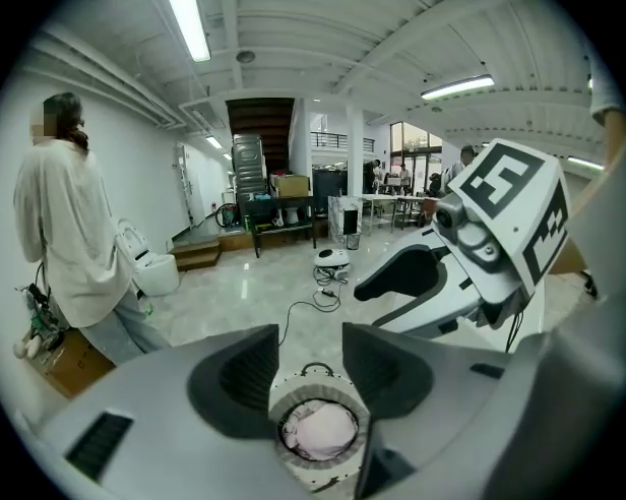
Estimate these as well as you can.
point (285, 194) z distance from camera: 2.6 m.
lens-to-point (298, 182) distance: 2.6 m.
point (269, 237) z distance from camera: 2.8 m.
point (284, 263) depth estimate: 2.2 m.
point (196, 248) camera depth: 2.3 m.
